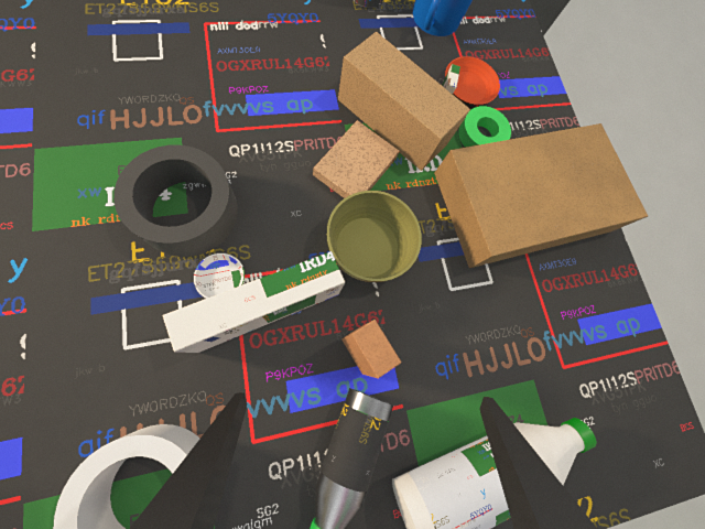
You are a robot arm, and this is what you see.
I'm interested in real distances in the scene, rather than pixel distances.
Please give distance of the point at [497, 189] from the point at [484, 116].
approx. 13.4 cm
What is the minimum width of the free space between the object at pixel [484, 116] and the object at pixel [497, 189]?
approx. 0.9 cm
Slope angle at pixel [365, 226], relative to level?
approx. 0°
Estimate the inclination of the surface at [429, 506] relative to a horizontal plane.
approx. 27°
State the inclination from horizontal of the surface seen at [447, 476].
approx. 52°
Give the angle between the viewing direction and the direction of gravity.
approx. 17°
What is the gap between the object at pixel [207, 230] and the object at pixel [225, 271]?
approx. 0.9 cm
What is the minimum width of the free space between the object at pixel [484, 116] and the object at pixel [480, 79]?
approx. 0.7 cm
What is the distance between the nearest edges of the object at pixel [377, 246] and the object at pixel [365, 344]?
approx. 4.4 cm
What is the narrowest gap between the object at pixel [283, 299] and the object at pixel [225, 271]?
approx. 0.6 cm
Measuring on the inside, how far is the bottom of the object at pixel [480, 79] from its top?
approx. 1.3 cm
